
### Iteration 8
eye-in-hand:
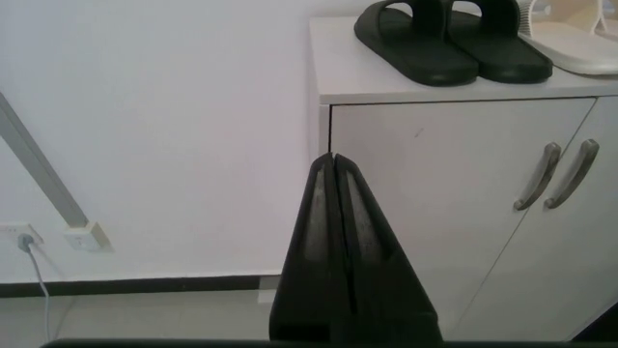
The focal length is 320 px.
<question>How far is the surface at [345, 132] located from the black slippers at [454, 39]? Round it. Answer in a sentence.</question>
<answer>distance from the surface at [345, 132] to the black slippers at [454, 39] is roughly 0.15 meters</answer>

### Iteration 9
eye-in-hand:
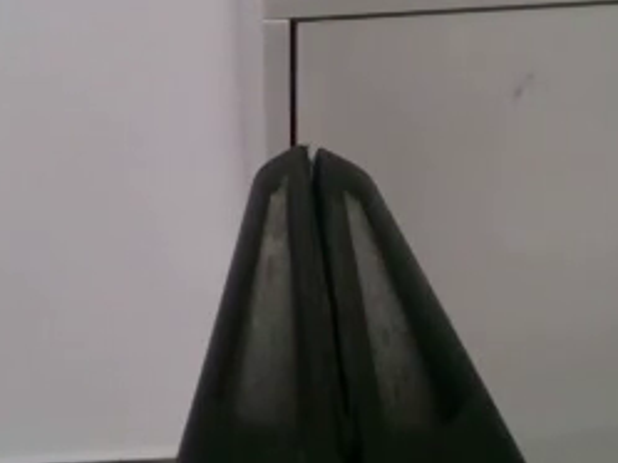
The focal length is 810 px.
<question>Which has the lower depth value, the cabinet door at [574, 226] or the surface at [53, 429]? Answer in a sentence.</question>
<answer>Of the two, the cabinet door at [574, 226] and the surface at [53, 429], the one nearest the camera is the cabinet door at [574, 226].</answer>
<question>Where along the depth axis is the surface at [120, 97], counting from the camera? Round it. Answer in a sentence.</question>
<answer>Along the camera's viewing axis, the surface at [120, 97] is 0.54 meters out.</answer>
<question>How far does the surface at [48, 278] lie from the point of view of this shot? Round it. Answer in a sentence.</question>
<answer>Looking through the camera, the surface at [48, 278] is about 0.63 meters away.</answer>

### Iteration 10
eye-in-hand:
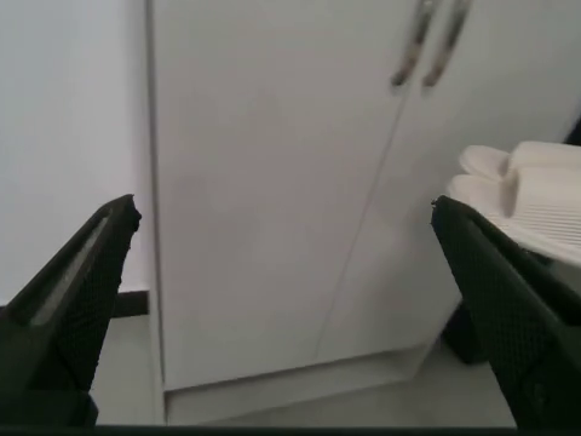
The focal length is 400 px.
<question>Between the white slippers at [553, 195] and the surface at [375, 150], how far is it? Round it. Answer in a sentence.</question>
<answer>Going straight from the surface at [375, 150] to the white slippers at [553, 195] covers 0.17 meters.</answer>

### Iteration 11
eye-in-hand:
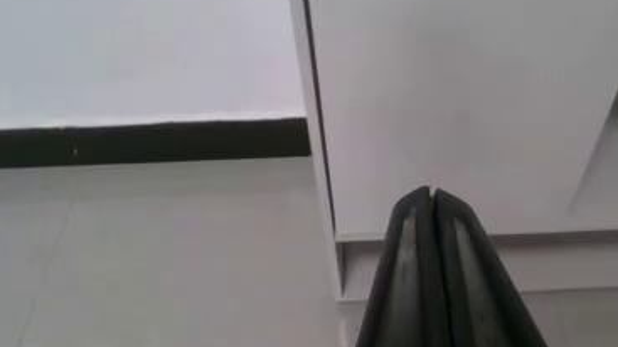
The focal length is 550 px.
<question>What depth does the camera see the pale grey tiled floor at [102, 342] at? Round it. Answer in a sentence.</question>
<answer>The pale grey tiled floor at [102, 342] appears at a camera distance of 0.61 meters.</answer>
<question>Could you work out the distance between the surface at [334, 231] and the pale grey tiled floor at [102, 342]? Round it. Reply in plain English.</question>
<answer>Straight-line distance, the surface at [334, 231] to the pale grey tiled floor at [102, 342]: 0.29 meters.</answer>
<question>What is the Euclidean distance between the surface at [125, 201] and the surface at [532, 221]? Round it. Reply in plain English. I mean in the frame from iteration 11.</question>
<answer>Straight-line distance, the surface at [125, 201] to the surface at [532, 221]: 0.50 meters.</answer>
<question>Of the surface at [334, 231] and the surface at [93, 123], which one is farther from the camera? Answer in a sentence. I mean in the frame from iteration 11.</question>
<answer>Between the surface at [93, 123] and the surface at [334, 231], the object deeper in the scene is the surface at [93, 123].</answer>
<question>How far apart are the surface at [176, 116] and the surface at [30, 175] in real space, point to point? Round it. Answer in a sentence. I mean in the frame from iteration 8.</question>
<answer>The distance of the surface at [176, 116] from the surface at [30, 175] is about 0.32 meters.</answer>
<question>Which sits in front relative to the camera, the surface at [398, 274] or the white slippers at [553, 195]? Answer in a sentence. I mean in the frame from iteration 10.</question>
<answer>Depth-wise, of the surface at [398, 274] and the white slippers at [553, 195], the nearer is the white slippers at [553, 195].</answer>
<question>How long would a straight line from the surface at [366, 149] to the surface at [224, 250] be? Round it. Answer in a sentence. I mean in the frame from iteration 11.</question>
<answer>In the real scene, the surface at [366, 149] and the surface at [224, 250] are separated by 0.30 meters, point to point.</answer>
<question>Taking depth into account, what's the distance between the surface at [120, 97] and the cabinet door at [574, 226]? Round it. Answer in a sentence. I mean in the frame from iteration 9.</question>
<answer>The distance from the surface at [120, 97] to the cabinet door at [574, 226] is 0.33 meters.</answer>
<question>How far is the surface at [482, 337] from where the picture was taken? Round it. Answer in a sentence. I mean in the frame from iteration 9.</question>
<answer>The surface at [482, 337] sits 0.36 meters from the camera.</answer>
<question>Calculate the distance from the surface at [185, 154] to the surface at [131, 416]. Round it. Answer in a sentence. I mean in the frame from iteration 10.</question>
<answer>Measured point to point, the surface at [185, 154] and the surface at [131, 416] are 0.49 meters apart.</answer>
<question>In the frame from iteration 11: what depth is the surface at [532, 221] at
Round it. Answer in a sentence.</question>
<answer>The surface at [532, 221] lies at roughly 0.49 meters from the camera.</answer>
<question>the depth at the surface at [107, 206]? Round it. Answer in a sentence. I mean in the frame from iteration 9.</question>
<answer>The distance from the camera to the surface at [107, 206] is 0.59 meters.</answer>
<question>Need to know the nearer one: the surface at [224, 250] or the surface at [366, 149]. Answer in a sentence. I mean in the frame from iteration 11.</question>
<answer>Between the surface at [224, 250] and the surface at [366, 149], the one that comes first in depth is the surface at [366, 149].</answer>
